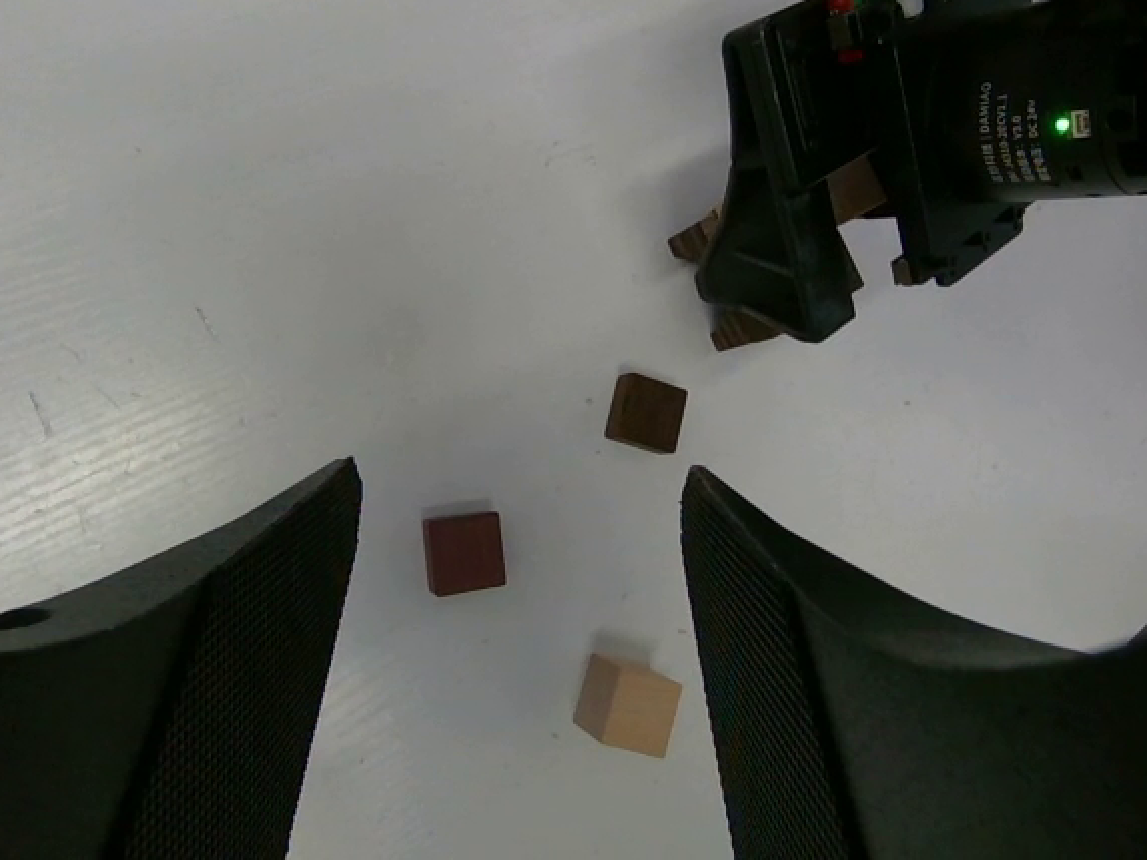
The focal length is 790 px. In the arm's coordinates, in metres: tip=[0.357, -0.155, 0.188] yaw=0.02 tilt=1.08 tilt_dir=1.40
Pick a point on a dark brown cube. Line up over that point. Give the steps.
Dark brown cube: at (462, 544)
Spot straight below the gripper: (385, 495)
Gap right in the image ≈ 0.029 m
Gap up in the image ≈ -0.019 m
Image right, in the arm's axes = (cos(yaw), sin(yaw)) = (cos(0.02), sin(0.02)) = (1.000, 0.020)
Image up, in the arm's axes = (-sin(yaw), cos(yaw)) = (-0.020, 1.000)
Move = gap right × image right + gap up × image up = 0.029 × (1.000, 0.020) + (-0.019) × (-0.020, 1.000) = (0.029, -0.018) m
Goal = tip + move = (0.357, -0.155) + (0.029, -0.018) = (0.386, -0.173) m
Distance to move = √(0.029² + (-0.018)²) = 0.034 m
Lined up before moving (within 0.02 m)? 0.034 ≥ 0.02, so no
